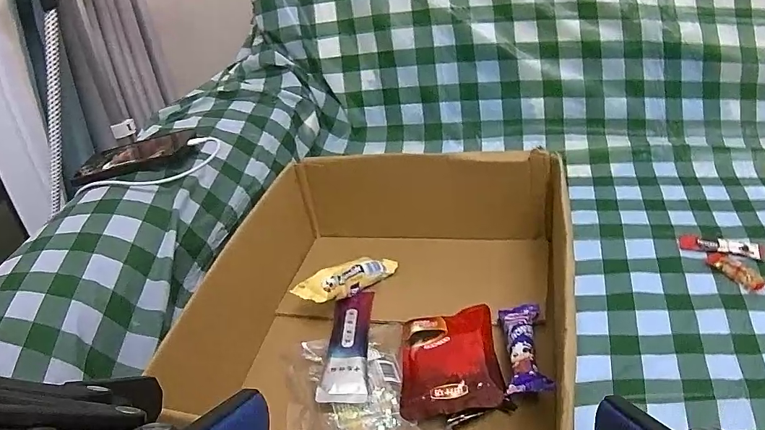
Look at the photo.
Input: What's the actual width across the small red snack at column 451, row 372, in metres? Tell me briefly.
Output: Somewhere near 0.075 meters.
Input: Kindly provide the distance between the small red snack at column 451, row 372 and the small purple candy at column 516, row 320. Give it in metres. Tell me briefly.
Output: 0.076 meters or so.
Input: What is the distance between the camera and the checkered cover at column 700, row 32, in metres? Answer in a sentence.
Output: That's 0.655 meters.
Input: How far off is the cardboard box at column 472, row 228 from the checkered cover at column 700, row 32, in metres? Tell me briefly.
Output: About 0.459 meters, straight-line.
